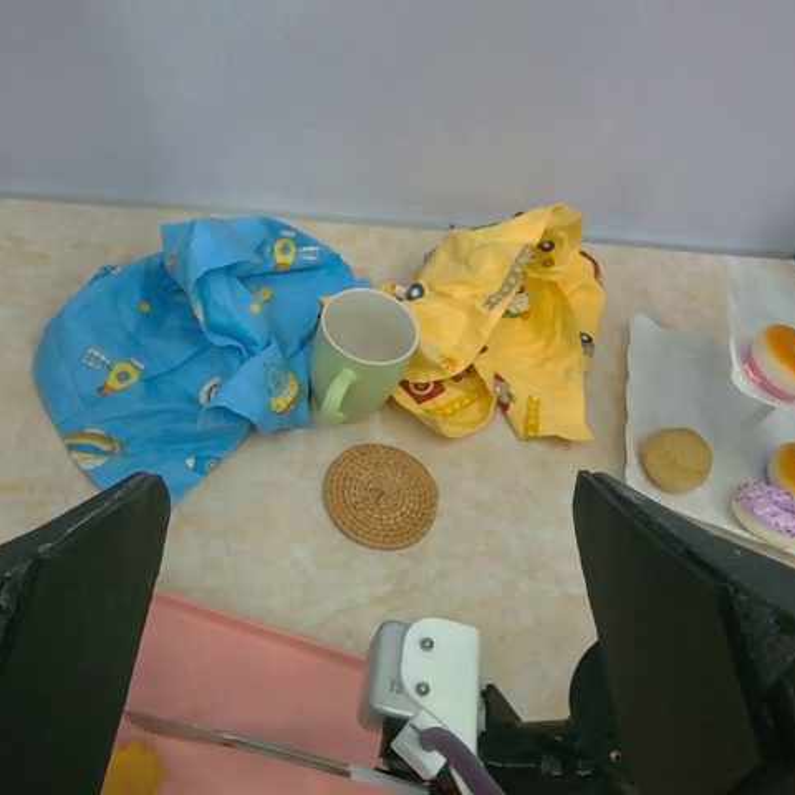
lateral move to align with the pink tray @ <231, 674> (inches) = 3.7 left
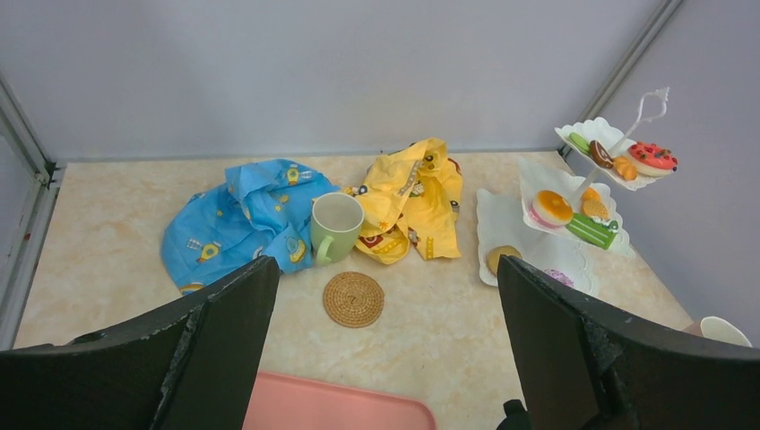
lateral move to align with the pink tray @ <294, 402> (inches) = 4.7 left
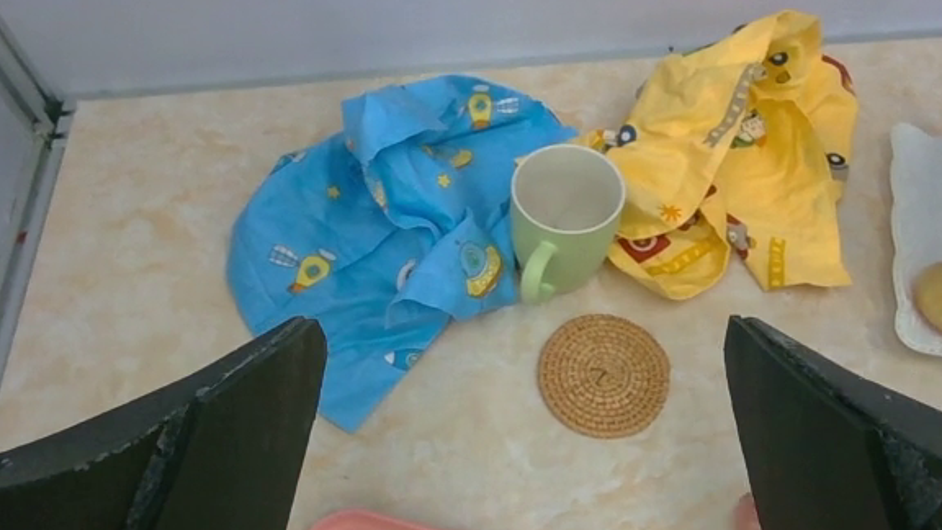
lateral move to align with the blue cloth @ <373, 252> (inches) = 4.7 left
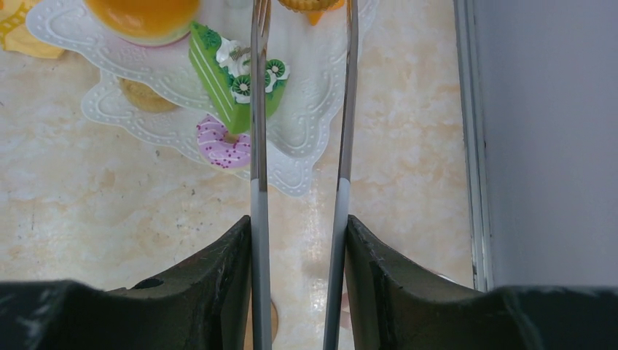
lateral move to align with the round beige toy biscuit @ <140, 95> (inches) = 6.3 left
